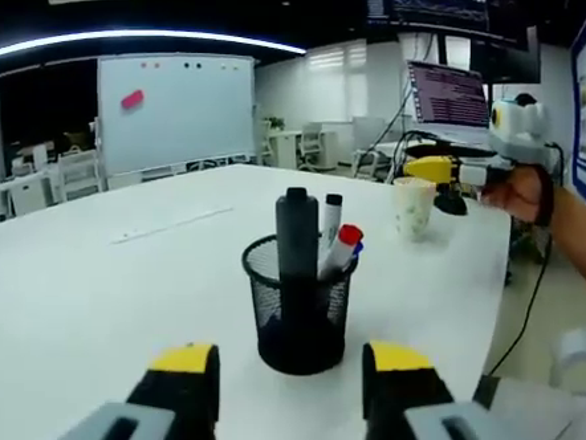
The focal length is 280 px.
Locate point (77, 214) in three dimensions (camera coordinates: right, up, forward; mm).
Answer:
(-663, 12, 671)

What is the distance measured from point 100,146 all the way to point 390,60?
491.3 cm

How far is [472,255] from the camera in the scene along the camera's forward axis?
0.38 meters

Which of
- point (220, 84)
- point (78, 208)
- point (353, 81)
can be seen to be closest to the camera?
point (78, 208)

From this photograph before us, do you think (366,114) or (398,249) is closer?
(398,249)

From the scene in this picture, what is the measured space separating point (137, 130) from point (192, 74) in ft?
1.36

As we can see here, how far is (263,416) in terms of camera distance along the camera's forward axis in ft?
0.55

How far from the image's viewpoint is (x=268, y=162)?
4439 millimetres

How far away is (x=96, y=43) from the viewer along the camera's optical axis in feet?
10.35

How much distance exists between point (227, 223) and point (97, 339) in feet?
1.20

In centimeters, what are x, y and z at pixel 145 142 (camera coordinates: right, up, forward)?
(-72.1, 37.4, 118.5)

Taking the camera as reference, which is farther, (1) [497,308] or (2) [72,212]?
(2) [72,212]

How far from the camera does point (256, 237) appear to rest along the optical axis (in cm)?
48.9

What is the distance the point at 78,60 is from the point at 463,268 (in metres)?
5.83

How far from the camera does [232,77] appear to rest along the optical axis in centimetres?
140.0

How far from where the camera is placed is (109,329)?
0.808ft

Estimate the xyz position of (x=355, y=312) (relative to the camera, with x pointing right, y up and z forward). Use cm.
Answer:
(6.8, -10.0, 28.5)

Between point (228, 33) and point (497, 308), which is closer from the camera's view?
point (497, 308)

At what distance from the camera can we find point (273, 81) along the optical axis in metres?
6.05

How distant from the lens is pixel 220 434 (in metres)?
0.15

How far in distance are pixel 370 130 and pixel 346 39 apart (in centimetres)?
300.5

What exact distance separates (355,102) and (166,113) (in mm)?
4508

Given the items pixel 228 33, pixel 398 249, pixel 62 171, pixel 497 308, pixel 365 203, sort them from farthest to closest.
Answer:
pixel 228 33 > pixel 62 171 > pixel 365 203 > pixel 398 249 > pixel 497 308
